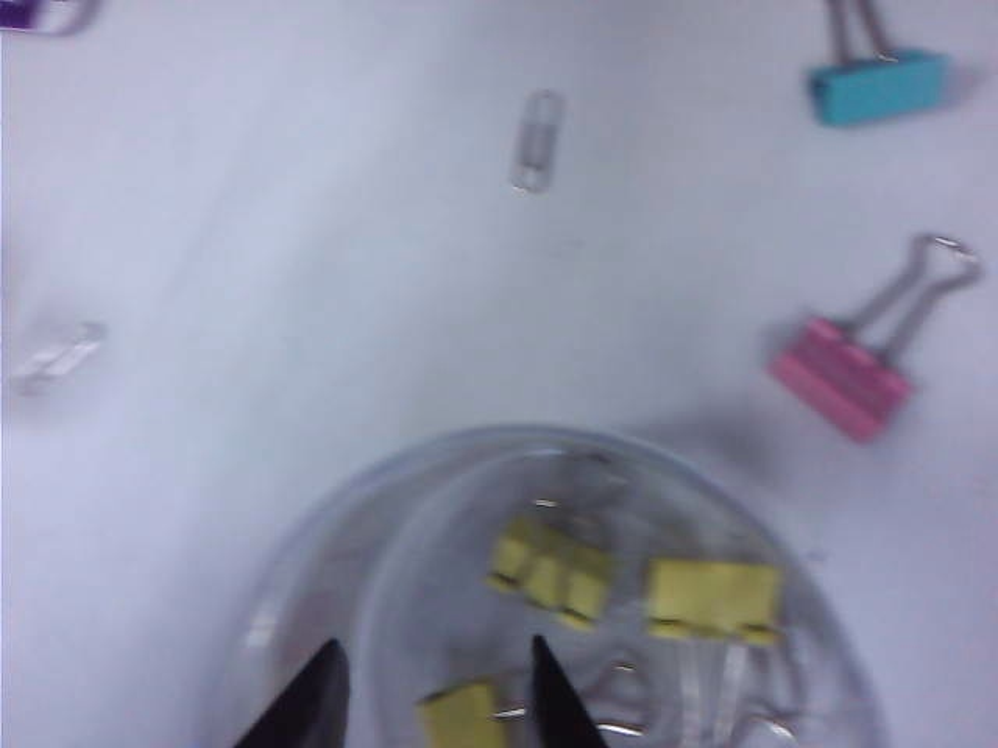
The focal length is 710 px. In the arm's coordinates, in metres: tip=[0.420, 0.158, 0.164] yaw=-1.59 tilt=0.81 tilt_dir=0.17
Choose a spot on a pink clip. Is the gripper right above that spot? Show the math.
Pink clip: pixel (842, 379)
Where the gripper would land: (532, 608)
Gap right in the picture ≈ 0.068 m
Gap up in the picture ≈ 0.049 m
Picture right, in the arm's axes = (cos(yaw), sin(yaw)) = (cos(-1.59), sin(-1.59)) = (-0.019, -1.000)
Picture up, in the arm's axes = (-sin(yaw), cos(yaw)) = (1.000, -0.019)
Move = gap right × picture right + gap up × picture up = 0.068 × (-0.019, -1.000) + 0.049 × (1.000, -0.019) = (0.048, -0.069) m
New position = tip + move = (0.420, 0.158) + (0.048, -0.069) = (0.468, 0.089) m
Length of the move = √(0.048² + (-0.069)²) = 0.084 m
Lined up (within 0.02 m)? 0.084 ≥ 0.02, so no
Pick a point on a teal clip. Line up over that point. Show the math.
Teal clip: pixel (877, 86)
Where the gripper would land: (532, 608)
Gap right in the picture ≈ 0.080 m
Gap up in the picture ≈ 0.115 m
Picture right, in the arm's axes = (cos(yaw), sin(yaw)) = (cos(-1.59), sin(-1.59)) = (-0.019, -1.000)
Picture up, in the arm's axes = (-sin(yaw), cos(yaw)) = (1.000, -0.019)
Move = gap right × picture right + gap up × picture up = 0.080 × (-0.019, -1.000) + 0.115 × (1.000, -0.019) = (0.113, -0.082) m
New position = tip + move = (0.420, 0.158) + (0.113, -0.082) = (0.533, 0.076) m
Length of the move = √(0.113² + (-0.082)²) = 0.140 m
Lined up to begin with (within 0.02 m)? 0.140 ≥ 0.02, so no
